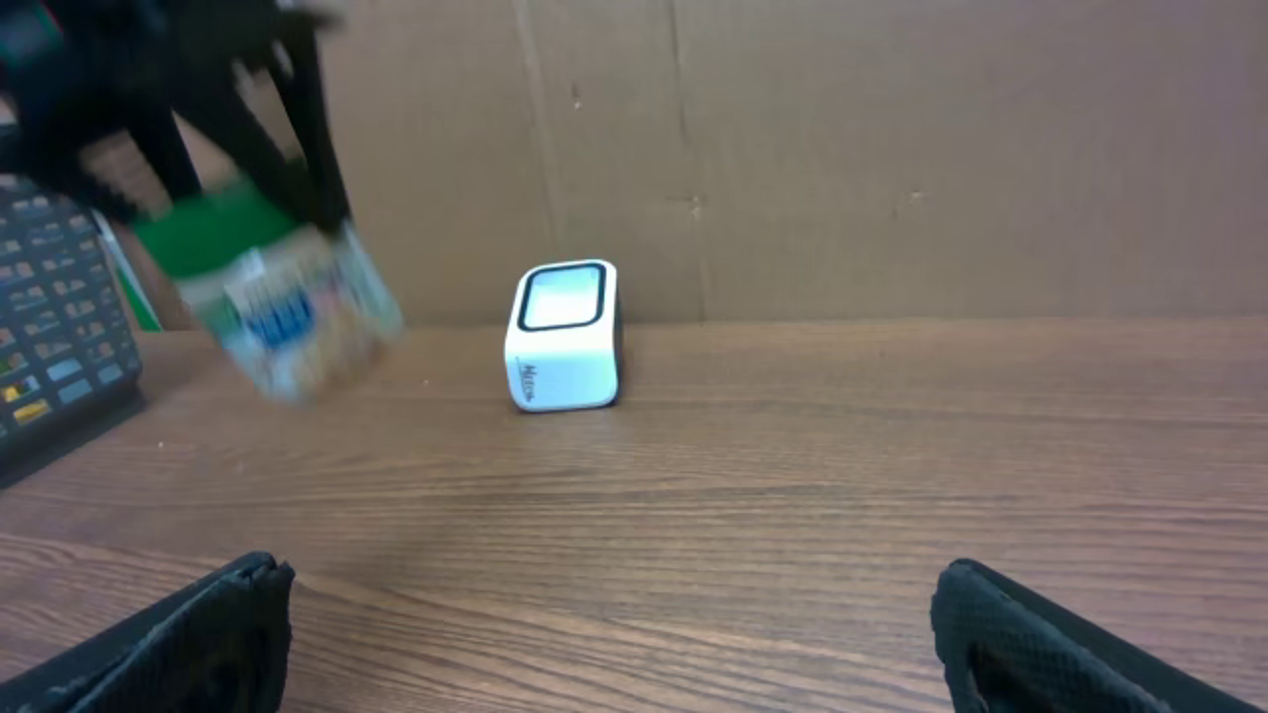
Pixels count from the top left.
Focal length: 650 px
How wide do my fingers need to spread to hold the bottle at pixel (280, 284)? 6.3 cm
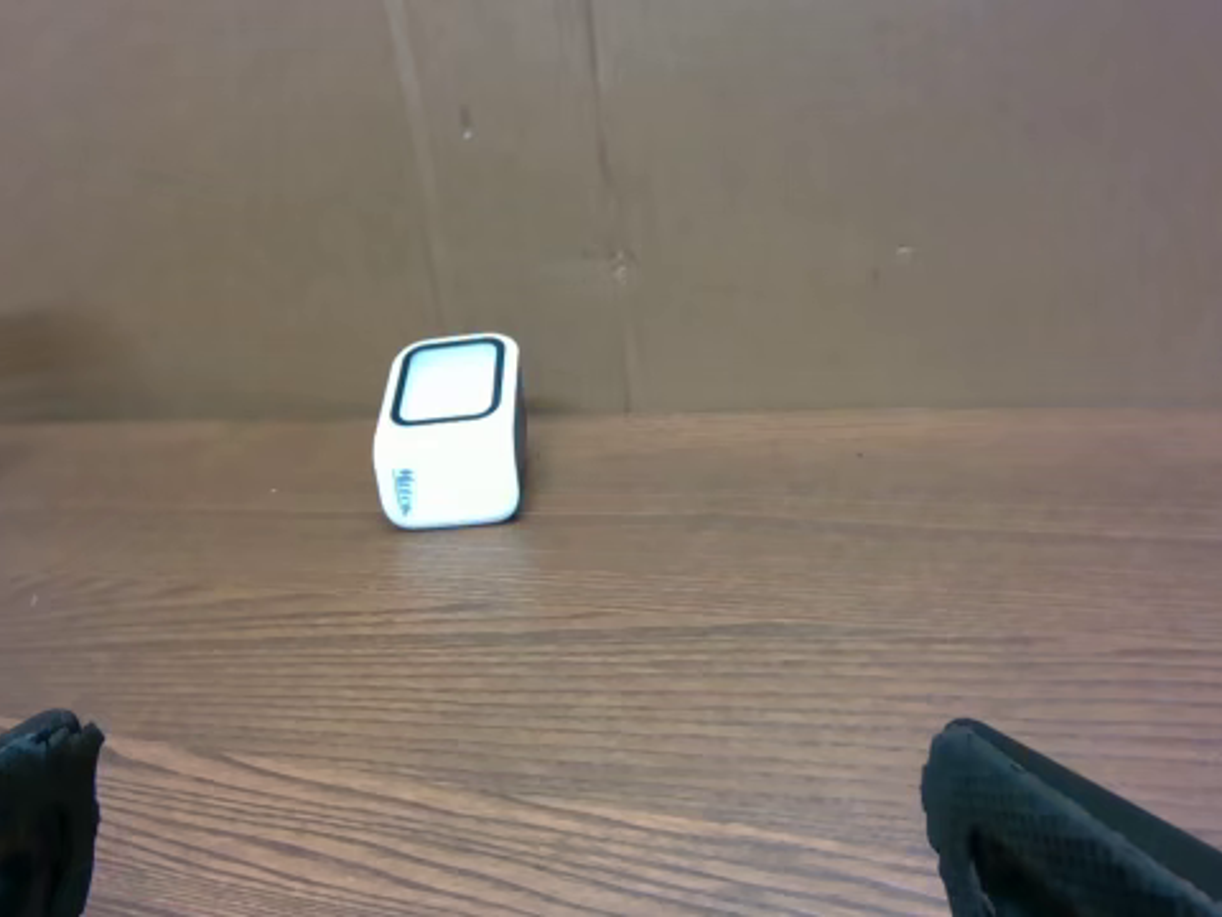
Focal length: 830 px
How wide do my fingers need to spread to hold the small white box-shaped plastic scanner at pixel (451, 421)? 9.2 cm
